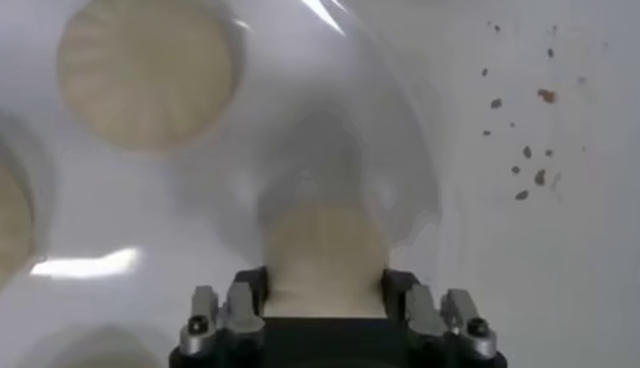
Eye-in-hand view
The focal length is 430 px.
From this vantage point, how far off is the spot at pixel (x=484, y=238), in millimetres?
~278 millimetres.

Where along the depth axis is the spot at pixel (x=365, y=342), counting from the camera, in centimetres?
~15.1 centimetres.

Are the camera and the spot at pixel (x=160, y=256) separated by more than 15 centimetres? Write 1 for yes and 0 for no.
1

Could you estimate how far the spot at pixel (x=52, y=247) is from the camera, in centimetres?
~20.9 centimetres.

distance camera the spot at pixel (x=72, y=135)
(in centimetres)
~21.0 centimetres.

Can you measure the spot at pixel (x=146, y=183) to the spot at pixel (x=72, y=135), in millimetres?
~43 millimetres.

